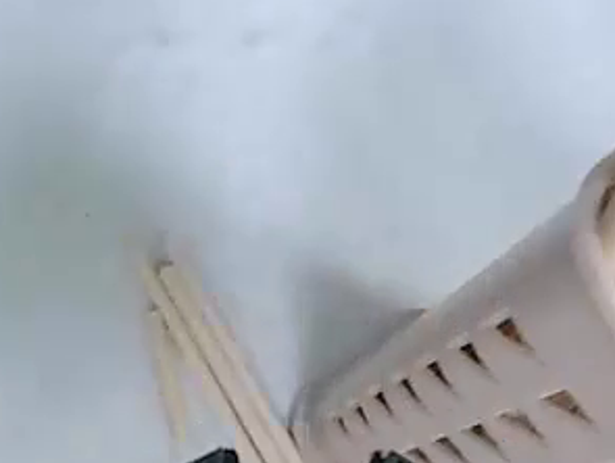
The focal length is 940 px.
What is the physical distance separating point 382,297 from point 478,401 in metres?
0.127

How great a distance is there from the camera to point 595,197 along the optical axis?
5.57 inches

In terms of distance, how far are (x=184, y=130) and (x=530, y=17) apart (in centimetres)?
14.8

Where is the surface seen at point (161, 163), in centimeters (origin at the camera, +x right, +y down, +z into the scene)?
(-4.6, -2.1, 29.9)

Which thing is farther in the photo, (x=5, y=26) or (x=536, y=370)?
(x=5, y=26)

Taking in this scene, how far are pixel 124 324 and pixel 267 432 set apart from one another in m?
0.054

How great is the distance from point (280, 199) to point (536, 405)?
157 mm

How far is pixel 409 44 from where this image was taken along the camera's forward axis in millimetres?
347

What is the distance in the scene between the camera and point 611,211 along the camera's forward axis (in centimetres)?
13.8

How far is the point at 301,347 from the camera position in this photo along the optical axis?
11.43 inches

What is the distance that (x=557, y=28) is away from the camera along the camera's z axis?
14.67 inches

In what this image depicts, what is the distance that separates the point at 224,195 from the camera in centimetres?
30.1

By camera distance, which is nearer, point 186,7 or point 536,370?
point 536,370

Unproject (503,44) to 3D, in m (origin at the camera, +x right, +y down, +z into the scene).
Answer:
(0.073, -0.069, 0.362)

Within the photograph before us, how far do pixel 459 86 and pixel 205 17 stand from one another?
3.71 inches

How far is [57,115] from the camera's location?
0.294m

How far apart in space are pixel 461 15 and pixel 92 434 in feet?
0.676

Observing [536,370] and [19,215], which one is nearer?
[536,370]

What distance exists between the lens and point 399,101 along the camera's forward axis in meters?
0.336

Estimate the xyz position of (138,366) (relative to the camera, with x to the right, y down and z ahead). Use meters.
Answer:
(-0.050, 0.039, 0.273)

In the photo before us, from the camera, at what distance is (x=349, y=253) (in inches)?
12.11
